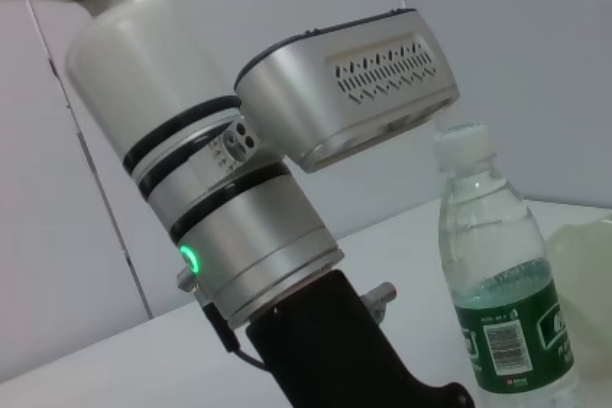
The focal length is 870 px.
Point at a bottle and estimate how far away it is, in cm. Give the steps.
Location: (507, 303)
Edges: (449, 292), (549, 265)
Size in the image = sqrt((549 - 449)^2 + (292 - 265)^2) = 104 px
Real size ≈ 5.9 cm
Distance from the camera = focal length * real size / size in the image = 870 * 5.9 / 104 = 49.4 cm
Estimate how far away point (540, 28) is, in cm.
87.7
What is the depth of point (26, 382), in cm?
86.1
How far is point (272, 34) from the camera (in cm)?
100.6
